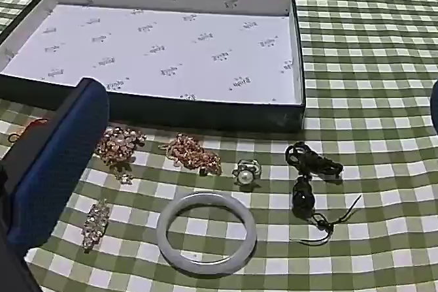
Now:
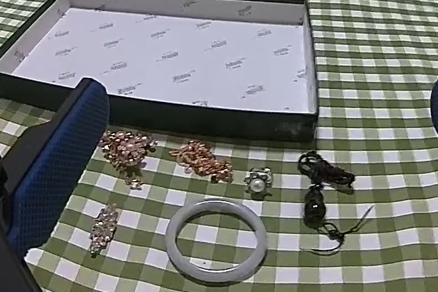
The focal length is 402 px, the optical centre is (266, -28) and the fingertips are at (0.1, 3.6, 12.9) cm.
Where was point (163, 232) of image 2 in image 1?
[153, 226]
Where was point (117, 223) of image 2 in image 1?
[108, 218]
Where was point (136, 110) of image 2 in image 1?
[125, 105]
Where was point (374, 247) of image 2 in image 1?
[363, 237]
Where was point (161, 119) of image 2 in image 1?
[150, 113]
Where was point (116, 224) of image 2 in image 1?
[107, 219]
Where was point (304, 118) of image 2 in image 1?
[291, 109]
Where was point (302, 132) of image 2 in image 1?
[289, 123]
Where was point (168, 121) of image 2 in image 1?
[157, 116]
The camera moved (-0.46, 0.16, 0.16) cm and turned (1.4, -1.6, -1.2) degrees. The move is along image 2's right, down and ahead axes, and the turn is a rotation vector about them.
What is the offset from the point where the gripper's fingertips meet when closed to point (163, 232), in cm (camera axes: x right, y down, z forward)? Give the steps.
In image 1: (153, 226)
Lens distortion: too large to triangulate
Estimated depth ≈ 23.2 cm
Right of the camera ≈ -7.3 cm
Down from the camera ≈ 18.3 cm
Offset = (right, down, depth) − fingertips = (-7.3, 18.3, 23.2) − (0.1, 3.6, 12.9) = (-7.4, 14.7, 10.3) cm
Would the fingertips close on that exact spot? no
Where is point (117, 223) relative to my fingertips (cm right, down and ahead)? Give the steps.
In image 1: (108, 218)
Lens distortion: too large to triangulate
Estimated depth ≈ 23.3 cm
Right of the camera ≈ -10.8 cm
Down from the camera ≈ 18.1 cm
Offset = (right, down, depth) − fingertips = (-10.8, 18.1, 23.3) − (0.1, 3.6, 12.9) = (-10.9, 14.5, 10.4) cm
Would the fingertips close on that exact spot? no
